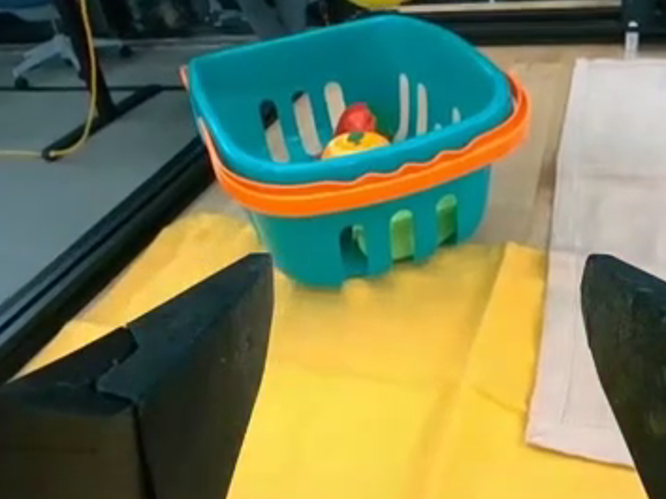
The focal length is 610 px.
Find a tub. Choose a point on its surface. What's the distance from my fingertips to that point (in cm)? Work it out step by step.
Where the fingertips would meet: at (433, 282), depth: about 11.0 cm
Tub: at (350, 170), depth: about 27.7 cm
Forward = object depth - fingertip depth = 27.7 - 11.0 = 16.7 cm
Right of the fingertips: about -2.2 cm
Down from the fingertips: about -2.2 cm
Total distance = sqrt(forward^2 + right^2 + down^2) = sqrt(16.7^2 + (-2.2)^2 + (-2.2)^2) = 17.0 cm
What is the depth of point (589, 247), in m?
0.34
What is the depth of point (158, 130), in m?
2.71
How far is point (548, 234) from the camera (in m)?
0.36
